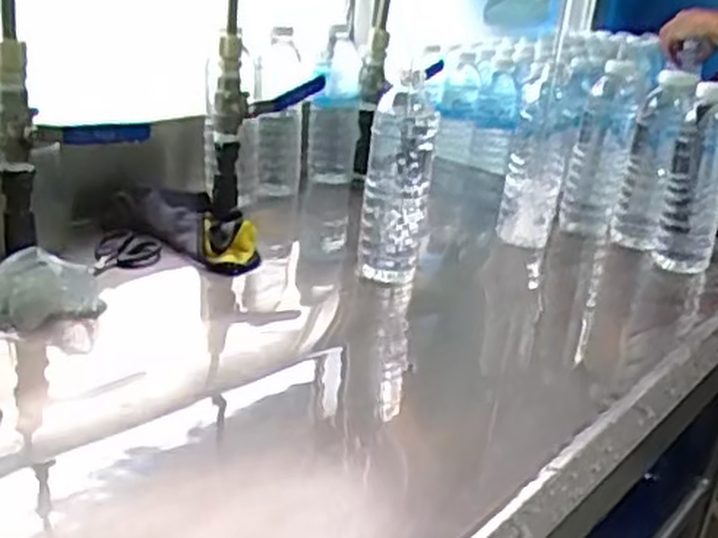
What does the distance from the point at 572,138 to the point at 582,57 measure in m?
0.48

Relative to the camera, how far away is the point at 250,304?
1.04m

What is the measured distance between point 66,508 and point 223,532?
0.309 feet

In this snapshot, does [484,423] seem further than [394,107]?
Yes

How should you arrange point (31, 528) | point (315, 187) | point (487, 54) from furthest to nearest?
1. point (487, 54)
2. point (315, 187)
3. point (31, 528)

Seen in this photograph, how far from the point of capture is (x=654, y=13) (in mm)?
1819

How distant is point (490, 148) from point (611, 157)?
10.20 inches

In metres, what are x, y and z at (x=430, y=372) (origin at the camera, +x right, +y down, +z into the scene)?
(0.088, 0.127, 1.008)

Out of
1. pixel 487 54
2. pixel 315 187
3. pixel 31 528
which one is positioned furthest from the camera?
pixel 487 54

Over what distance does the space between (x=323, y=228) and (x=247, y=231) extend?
326mm

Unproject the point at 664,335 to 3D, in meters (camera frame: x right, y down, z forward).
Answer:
(0.288, 0.063, 0.776)

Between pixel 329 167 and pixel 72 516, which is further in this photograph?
pixel 329 167

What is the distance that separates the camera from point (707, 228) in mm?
907

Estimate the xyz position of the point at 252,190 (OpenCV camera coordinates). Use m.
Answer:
(-0.129, -0.095, 0.993)

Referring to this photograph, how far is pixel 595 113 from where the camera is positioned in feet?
3.12

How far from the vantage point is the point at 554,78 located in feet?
2.98

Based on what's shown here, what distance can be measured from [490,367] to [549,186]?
0.816 ft

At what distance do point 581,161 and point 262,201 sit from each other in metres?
0.39

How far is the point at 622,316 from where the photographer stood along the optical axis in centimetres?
104.9

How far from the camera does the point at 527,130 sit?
36.84 inches

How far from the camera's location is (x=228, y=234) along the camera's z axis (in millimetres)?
845

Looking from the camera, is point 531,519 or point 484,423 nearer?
point 531,519

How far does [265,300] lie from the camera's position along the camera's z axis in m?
1.05
